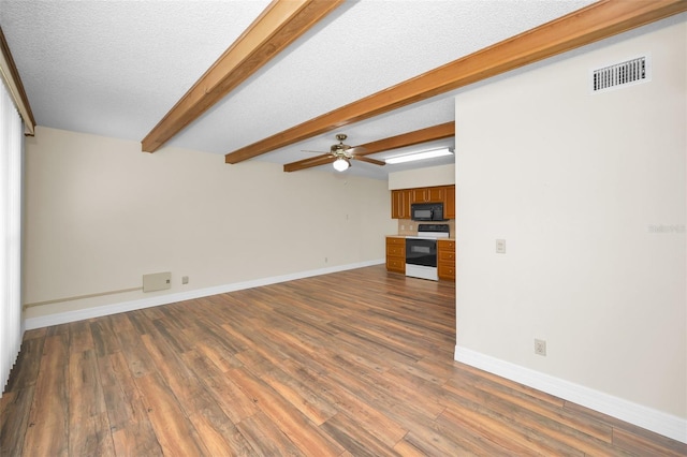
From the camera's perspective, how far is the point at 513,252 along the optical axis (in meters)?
2.25

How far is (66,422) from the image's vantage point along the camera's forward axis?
179 cm

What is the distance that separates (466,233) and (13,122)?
4.21m

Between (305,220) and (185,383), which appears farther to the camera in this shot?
(305,220)

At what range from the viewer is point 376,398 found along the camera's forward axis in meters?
2.01

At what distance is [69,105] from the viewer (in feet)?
9.23

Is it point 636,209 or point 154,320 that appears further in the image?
point 154,320

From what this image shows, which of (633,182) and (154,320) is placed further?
(154,320)

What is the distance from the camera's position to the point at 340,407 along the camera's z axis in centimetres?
192

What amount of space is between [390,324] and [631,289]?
2.28 metres

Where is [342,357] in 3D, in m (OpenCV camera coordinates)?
(-0.01, 1.28, 2.62)

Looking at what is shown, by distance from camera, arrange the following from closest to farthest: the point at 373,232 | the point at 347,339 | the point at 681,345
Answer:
the point at 681,345 < the point at 347,339 < the point at 373,232

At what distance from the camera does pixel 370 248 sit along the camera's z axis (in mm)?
7852

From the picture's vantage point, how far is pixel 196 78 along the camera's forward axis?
90.4 inches

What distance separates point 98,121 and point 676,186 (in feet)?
17.9

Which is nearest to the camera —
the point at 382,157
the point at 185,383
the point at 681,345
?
the point at 681,345

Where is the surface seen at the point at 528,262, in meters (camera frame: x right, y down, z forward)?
(1.52, 0.28, 2.18)

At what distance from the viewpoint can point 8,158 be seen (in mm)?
2137

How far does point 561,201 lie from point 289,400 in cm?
256

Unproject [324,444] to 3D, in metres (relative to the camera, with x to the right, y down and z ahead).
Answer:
(-0.11, 1.30, 1.59)

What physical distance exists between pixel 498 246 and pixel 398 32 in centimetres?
184

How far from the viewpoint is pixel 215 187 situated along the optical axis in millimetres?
4961

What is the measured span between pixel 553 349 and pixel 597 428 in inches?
19.7
